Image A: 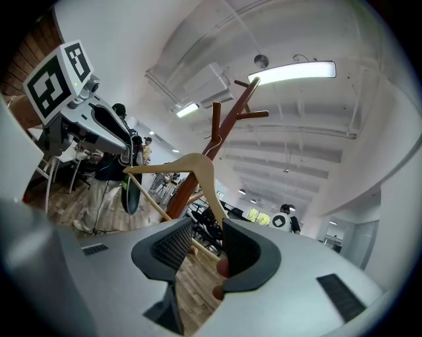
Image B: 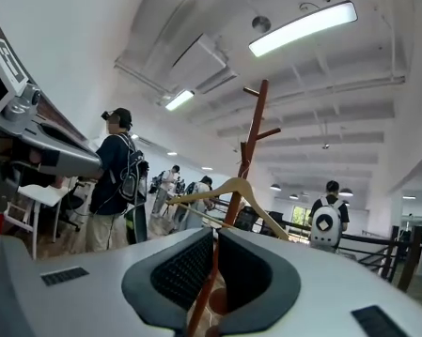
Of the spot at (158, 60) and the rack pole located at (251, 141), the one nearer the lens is the rack pole located at (251, 141).
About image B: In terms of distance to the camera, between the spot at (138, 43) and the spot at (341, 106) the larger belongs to the spot at (341, 106).
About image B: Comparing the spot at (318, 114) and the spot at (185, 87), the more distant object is the spot at (318, 114).
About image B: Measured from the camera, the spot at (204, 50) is 1.39 metres away.
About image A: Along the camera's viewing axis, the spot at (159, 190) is 4.10 metres out.
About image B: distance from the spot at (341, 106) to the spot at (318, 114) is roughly 0.57 metres
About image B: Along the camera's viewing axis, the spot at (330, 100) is 2.23 metres out.
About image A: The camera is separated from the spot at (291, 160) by 3.07 metres.
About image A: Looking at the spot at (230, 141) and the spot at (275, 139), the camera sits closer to the spot at (275, 139).
